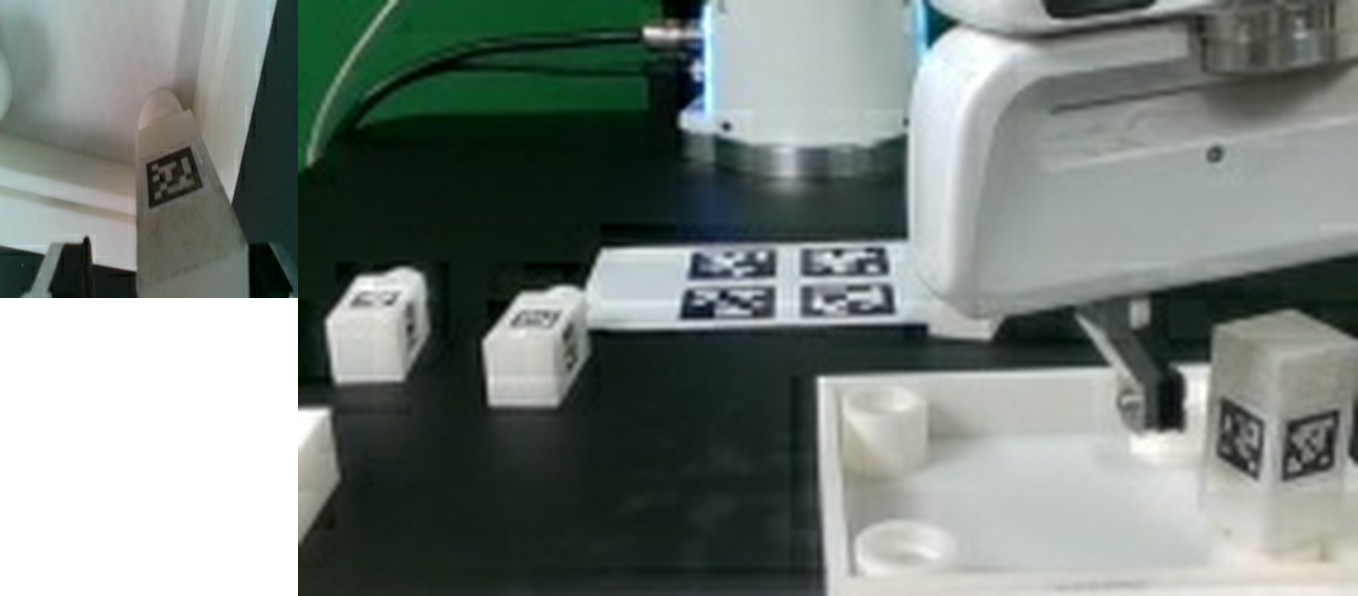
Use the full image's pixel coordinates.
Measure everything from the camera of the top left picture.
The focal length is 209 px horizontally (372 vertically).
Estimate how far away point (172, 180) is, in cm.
8.5
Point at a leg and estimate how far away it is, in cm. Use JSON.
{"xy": [173, 186], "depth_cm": 8.2}
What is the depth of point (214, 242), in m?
0.064
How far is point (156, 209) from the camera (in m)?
0.077
